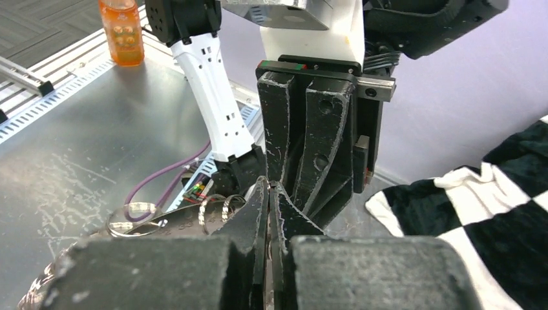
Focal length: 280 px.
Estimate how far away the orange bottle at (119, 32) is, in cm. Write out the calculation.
Actual size ≈ 7.8 cm
Opposite edges: (106, 34), (141, 29)
Apparent size = √((141 - 106)² + (34 - 29)²) = 35 px
Depth = focal length · actual size / apparent size = 280 · 7.8 / 35 = 62.4 cm
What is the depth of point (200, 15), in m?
0.40
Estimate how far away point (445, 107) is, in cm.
61.1
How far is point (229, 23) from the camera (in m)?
0.67
